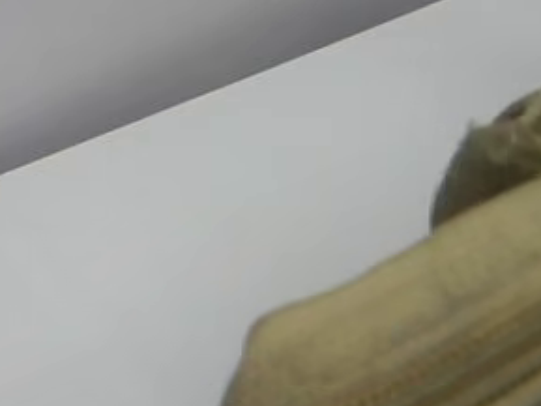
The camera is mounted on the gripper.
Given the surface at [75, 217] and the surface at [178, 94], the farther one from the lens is the surface at [178, 94].
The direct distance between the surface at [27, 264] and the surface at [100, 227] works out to 38 mm.
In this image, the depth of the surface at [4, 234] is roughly 422 mm.
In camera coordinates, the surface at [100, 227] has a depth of 422 mm.
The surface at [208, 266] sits 399 mm from the camera.
